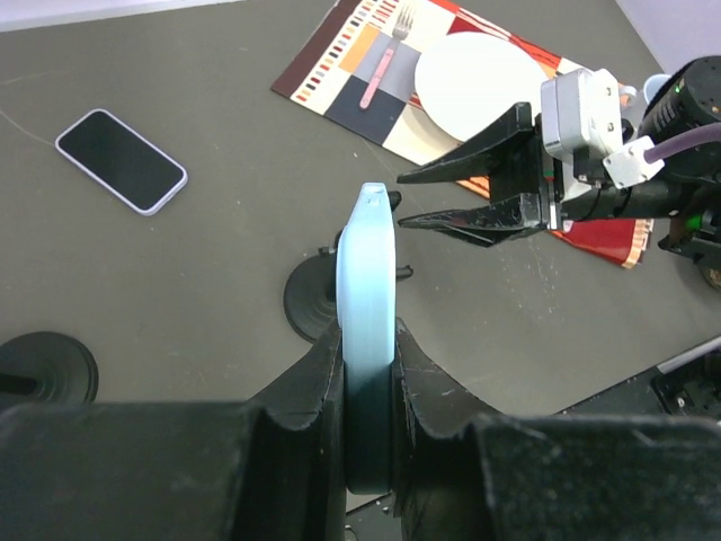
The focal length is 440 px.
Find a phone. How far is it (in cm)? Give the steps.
Location: (122, 161)
Edge pixels: (73, 122), (171, 197)
Size in pixels = √((171 - 73)² + (197 - 122)²) = 123 px
Real size ≈ 15.7 cm
Distance = focal length · real size / size in pixels = 440 · 15.7 / 123 = 56.2 cm
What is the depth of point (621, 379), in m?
0.554
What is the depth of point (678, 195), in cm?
31.2
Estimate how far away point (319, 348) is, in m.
0.112
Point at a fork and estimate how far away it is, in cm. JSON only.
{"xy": [383, 68], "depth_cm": 64.8}
